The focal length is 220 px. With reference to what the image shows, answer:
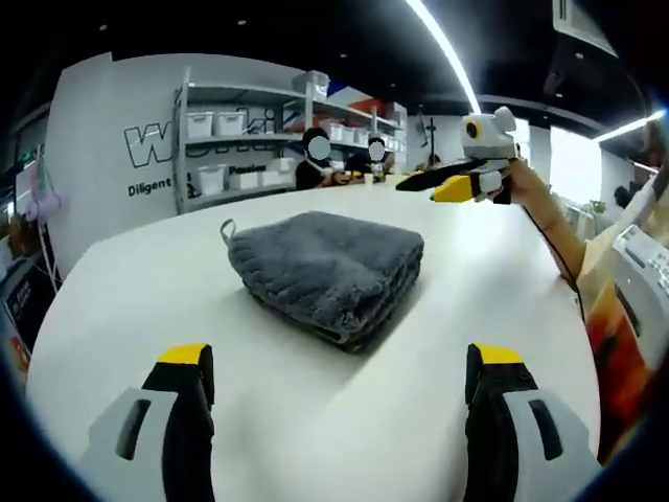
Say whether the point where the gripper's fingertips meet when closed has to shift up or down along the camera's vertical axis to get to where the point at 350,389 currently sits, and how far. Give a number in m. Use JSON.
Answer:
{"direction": "down", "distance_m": 0.050}

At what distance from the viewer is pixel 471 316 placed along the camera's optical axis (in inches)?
8.14

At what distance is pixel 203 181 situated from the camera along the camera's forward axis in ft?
5.878

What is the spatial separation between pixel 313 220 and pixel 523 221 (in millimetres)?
887

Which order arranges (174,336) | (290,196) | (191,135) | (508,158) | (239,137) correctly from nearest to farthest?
1. (174,336)
2. (508,158)
3. (290,196)
4. (191,135)
5. (239,137)

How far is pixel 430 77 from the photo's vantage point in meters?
3.231

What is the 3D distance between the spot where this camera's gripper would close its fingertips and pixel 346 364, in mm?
57

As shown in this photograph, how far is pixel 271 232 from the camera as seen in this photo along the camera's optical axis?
257 millimetres

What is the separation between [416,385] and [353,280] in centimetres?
9.6

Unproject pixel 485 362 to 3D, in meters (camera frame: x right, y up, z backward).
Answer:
(0.065, -0.049, -0.072)

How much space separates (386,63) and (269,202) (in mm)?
3804

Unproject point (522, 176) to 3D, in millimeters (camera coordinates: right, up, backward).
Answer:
(264, 107, -223)

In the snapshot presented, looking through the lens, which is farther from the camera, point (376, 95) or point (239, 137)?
point (376, 95)

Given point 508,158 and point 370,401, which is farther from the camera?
point 508,158

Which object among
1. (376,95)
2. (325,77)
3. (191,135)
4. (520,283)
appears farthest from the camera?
(376,95)

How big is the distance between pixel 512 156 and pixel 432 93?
567.1cm

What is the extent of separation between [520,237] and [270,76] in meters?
3.399

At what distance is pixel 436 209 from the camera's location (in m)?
0.760

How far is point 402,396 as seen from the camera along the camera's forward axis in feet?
0.424

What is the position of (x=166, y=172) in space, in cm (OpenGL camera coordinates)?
(-185.9, 85.6, -176.2)

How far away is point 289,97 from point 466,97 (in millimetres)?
4415

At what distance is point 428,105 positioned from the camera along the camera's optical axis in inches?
190.17

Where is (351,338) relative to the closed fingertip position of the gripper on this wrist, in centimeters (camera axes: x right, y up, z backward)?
(1.3, -1.6, -3.6)

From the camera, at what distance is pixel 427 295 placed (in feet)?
0.828

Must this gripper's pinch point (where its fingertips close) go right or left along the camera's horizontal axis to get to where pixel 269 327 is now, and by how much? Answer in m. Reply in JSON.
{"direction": "left", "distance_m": 0.065}

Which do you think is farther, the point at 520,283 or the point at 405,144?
the point at 405,144

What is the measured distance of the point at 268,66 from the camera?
2.220 metres
